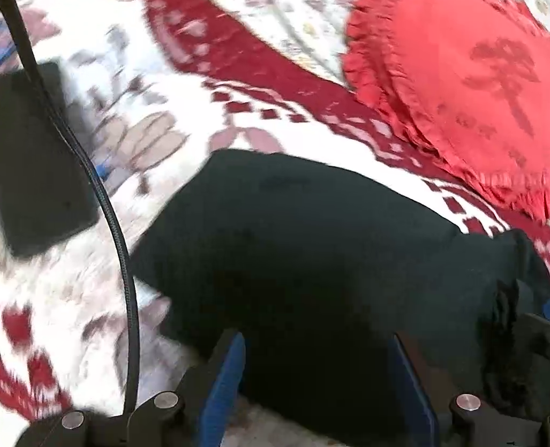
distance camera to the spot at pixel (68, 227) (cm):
20
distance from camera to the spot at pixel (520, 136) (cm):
31
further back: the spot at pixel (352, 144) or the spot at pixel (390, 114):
spot at pixel (390, 114)
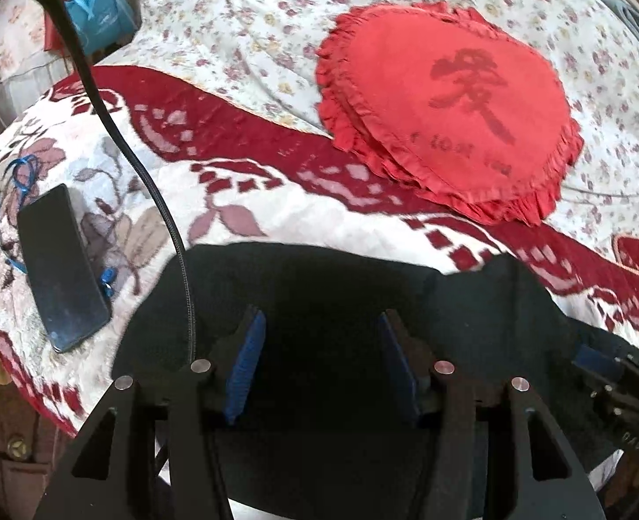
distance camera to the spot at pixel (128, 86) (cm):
26
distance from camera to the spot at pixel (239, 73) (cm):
38
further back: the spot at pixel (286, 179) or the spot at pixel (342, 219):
spot at pixel (286, 179)
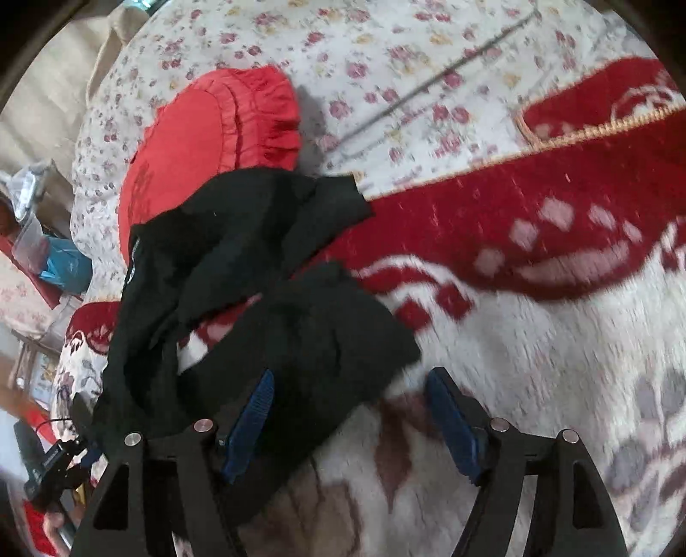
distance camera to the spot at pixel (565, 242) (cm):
11
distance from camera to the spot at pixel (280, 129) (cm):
28
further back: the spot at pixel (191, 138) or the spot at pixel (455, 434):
spot at pixel (191, 138)
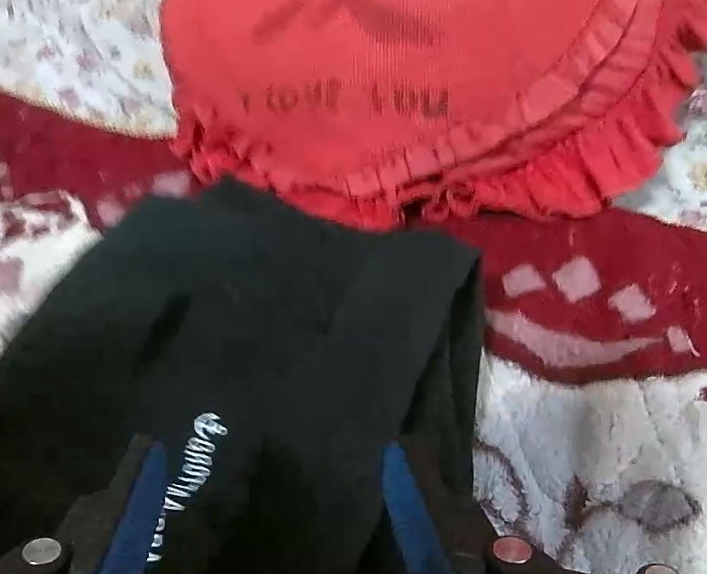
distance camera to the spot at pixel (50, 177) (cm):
40
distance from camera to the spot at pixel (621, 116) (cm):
28
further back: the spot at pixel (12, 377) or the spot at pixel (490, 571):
spot at pixel (12, 377)
